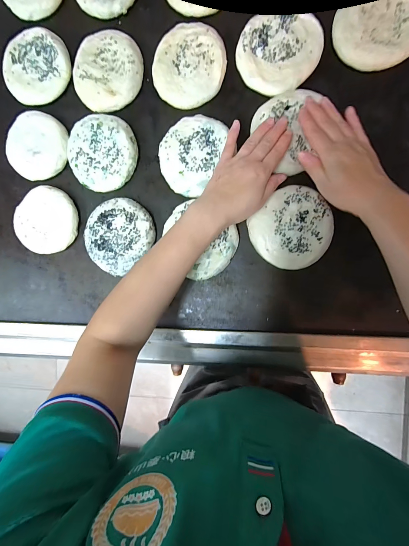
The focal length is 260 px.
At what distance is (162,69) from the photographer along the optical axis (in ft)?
1.38

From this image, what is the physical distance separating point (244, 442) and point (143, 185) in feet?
1.29

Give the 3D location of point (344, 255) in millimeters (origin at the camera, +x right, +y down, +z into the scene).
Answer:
(212, -27, 392)

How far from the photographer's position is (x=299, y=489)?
0.598ft

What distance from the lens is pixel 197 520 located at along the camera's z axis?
0.16 meters

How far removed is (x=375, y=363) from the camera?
39.4cm

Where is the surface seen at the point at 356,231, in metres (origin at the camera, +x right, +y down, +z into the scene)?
(0.223, -0.060, 0.382)

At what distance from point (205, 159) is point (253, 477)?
1.309ft

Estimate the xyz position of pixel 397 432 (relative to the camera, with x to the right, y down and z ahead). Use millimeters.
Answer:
(905, 748, 1203)

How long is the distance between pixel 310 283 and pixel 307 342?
94mm

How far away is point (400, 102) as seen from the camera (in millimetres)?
398

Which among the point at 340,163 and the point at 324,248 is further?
the point at 324,248

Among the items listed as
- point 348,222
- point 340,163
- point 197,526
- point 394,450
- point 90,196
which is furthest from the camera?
point 394,450

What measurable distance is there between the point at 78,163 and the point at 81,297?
22.7cm

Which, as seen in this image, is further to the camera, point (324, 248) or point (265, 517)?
point (324, 248)

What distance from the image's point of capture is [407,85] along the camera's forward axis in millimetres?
395

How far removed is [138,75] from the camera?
16.88 inches

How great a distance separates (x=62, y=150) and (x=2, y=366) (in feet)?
5.94

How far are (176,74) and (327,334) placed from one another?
475 millimetres

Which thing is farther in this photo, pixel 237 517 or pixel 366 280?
pixel 366 280

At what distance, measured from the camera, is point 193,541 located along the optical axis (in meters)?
0.15

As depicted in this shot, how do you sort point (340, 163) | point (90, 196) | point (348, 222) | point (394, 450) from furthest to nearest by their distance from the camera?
point (394, 450) > point (90, 196) > point (348, 222) > point (340, 163)

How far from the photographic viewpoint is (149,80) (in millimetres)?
440
